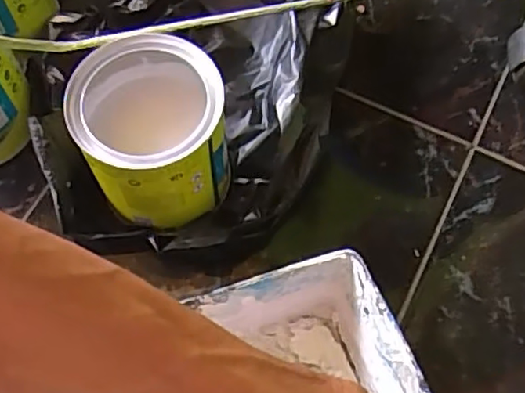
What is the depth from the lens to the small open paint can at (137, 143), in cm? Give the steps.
Edges: (153, 33), (153, 228)
Actual size parallel to the image plane ~ 14.2 cm
Size in pixels = 228 - 33 = 195 px
Focal length ~ 630 px
Distance from the camera = focal length * actual size / size in pixels = 630 * 14.2 / 195 = 45.9 cm
